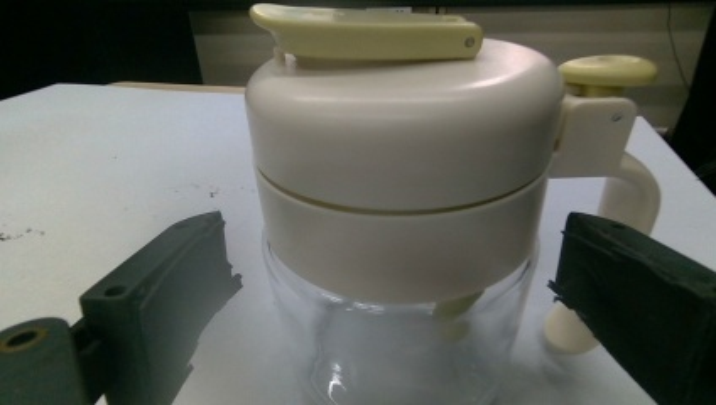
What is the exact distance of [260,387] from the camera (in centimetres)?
14.1

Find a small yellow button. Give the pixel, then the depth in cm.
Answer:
(610, 71), 8.8 cm

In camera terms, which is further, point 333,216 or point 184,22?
point 184,22

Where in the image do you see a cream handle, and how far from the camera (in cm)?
(630,189), 10.2 cm

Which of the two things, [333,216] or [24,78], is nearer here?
[333,216]

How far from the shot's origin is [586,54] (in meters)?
1.266

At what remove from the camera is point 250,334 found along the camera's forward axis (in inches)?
6.39

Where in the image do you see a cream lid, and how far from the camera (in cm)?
(397, 137), 6.9 cm

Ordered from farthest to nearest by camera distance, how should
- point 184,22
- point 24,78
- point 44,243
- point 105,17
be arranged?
point 184,22 → point 105,17 → point 24,78 → point 44,243

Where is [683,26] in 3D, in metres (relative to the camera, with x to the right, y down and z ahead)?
(1.015, -0.549, 1.140)

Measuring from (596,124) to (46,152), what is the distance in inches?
17.45

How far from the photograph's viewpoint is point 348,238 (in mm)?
80

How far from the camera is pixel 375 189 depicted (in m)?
0.073

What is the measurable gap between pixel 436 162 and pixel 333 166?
20 millimetres

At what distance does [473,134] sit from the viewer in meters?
0.069

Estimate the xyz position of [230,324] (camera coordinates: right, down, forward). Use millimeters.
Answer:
(-58, 56, 167)

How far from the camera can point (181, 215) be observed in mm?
246

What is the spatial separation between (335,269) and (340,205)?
1.8 cm

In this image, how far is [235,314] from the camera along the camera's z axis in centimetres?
17.2

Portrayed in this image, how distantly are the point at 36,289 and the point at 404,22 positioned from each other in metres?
0.229
